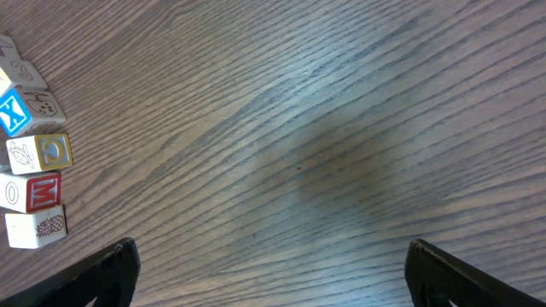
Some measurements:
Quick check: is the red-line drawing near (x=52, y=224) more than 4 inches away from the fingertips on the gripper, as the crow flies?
Yes.

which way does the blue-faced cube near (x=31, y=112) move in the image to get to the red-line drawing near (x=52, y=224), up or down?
Down.

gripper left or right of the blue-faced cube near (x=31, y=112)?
Right.

